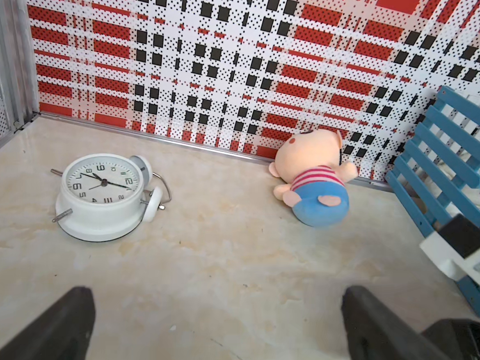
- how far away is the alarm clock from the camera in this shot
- 32.7 cm
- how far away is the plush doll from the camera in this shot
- 45.6 cm
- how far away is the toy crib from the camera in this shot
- 48.2 cm
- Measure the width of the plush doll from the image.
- 12.9 cm
